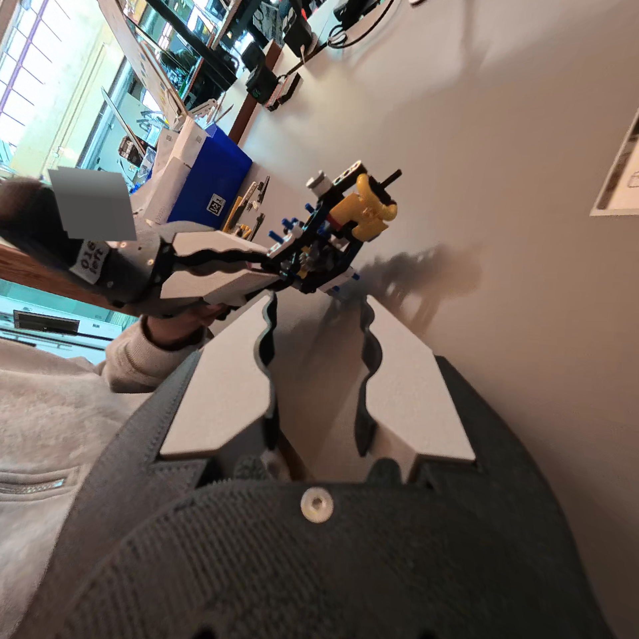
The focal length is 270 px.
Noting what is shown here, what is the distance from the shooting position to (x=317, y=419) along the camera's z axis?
9.23 inches

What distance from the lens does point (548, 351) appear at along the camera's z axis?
0.138 meters

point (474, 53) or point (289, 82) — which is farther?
point (289, 82)

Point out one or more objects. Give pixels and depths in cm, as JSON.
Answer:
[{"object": "build", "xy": [331, 235], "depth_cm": 20.3}, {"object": "table", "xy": [484, 173], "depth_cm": 19.6}]

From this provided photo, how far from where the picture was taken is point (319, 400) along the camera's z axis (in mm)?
239

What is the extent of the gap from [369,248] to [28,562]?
342mm

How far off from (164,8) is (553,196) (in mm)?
1864

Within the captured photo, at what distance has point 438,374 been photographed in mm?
84

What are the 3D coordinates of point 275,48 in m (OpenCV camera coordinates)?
(-0.128, -0.785, 0.775)

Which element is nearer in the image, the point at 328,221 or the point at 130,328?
the point at 328,221

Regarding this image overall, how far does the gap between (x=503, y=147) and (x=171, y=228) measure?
0.913ft

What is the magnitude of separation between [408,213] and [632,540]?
226 mm

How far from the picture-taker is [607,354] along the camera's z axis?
0.123 meters

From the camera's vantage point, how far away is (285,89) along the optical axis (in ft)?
1.900

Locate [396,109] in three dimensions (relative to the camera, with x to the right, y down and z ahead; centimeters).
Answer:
(8.5, -23.2, 29.6)

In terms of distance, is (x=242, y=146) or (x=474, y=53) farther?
(x=242, y=146)

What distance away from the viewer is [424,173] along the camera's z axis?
0.779 feet

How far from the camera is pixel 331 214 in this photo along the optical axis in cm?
18.8
